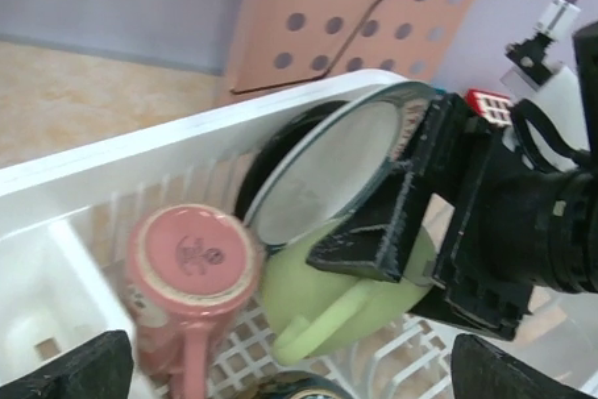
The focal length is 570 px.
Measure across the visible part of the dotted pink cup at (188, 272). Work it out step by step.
Real size ≈ 12.6 cm
Edges: (148, 372), (215, 208)
Size in the image = sqrt((215 - 148)^2 + (372 - 208)^2) = 177 px
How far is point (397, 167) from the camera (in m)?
0.307
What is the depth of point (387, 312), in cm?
34.0
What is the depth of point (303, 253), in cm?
35.9
